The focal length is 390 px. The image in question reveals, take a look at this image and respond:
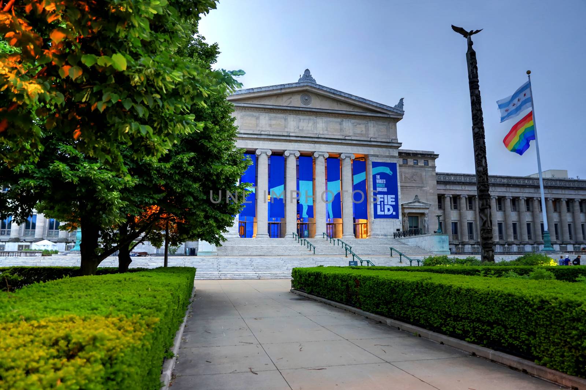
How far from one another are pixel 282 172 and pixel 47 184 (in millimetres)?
39330

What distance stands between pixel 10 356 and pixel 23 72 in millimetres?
3545

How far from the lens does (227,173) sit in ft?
45.0

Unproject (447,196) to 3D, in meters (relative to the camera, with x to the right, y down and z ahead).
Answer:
(24.48, 0.17, 61.31)

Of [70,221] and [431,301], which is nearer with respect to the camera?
[431,301]

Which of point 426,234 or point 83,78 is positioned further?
point 426,234

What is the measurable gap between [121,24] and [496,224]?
2687 inches

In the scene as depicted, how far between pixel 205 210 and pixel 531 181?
66740mm

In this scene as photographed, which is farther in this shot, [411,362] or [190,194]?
[190,194]

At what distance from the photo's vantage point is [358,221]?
179 feet

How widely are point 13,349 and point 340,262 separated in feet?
97.8

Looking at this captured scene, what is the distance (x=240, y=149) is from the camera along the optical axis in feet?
52.7

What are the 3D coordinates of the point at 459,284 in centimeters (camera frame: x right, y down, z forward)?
(338, 182, 784)

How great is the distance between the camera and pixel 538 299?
596 centimetres

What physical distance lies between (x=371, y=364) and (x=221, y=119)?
11.1 meters

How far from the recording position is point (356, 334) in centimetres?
866

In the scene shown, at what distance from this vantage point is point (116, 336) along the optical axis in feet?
10.1

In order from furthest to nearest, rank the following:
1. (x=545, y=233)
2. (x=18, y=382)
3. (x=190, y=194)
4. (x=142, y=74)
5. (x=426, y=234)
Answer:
1. (x=426, y=234)
2. (x=545, y=233)
3. (x=190, y=194)
4. (x=142, y=74)
5. (x=18, y=382)

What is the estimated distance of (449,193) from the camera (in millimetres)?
61500

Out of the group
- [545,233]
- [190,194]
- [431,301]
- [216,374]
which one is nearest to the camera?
[216,374]

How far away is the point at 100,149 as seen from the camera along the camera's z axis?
6328 millimetres

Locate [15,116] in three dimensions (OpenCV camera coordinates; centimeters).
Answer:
(-350, -99, 488)

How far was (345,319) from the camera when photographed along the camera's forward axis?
34.6ft
